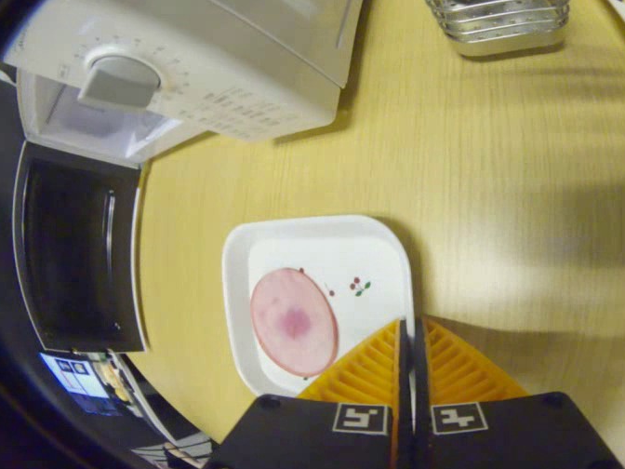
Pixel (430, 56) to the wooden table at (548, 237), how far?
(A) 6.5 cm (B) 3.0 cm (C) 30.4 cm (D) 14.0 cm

D

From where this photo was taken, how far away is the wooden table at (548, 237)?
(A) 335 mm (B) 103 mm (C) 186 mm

B

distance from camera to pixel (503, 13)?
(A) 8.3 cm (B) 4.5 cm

A

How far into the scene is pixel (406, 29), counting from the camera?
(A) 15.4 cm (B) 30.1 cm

A

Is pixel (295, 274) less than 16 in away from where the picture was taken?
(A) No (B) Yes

B

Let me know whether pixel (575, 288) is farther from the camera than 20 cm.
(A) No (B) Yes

A

